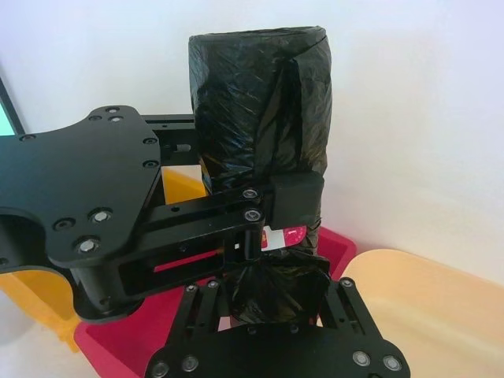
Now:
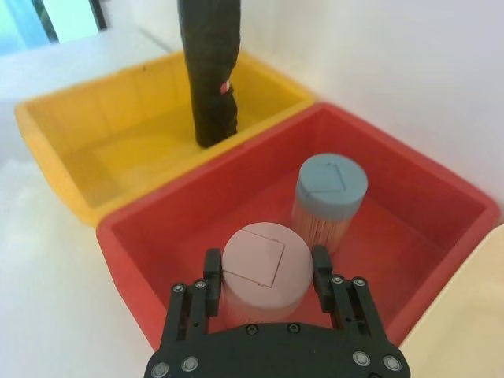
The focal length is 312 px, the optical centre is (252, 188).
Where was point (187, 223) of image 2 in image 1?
[143, 313]
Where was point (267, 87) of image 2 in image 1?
[188, 191]
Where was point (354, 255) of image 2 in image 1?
hidden
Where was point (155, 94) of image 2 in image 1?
hidden
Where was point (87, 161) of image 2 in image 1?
[43, 284]
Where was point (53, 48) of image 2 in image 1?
out of view
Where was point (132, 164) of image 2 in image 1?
hidden
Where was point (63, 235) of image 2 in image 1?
[31, 357]
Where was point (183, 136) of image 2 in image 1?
hidden
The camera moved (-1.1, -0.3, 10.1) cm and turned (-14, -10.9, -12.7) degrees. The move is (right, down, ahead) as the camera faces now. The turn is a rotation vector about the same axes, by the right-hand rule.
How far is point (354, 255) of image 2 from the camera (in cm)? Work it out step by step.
Match in image 1: hidden, so can't triangulate
Estimated depth: about 27.4 cm
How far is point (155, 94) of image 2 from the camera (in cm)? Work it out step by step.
Match in image 1: hidden, so can't triangulate
Estimated depth: about 37.5 cm
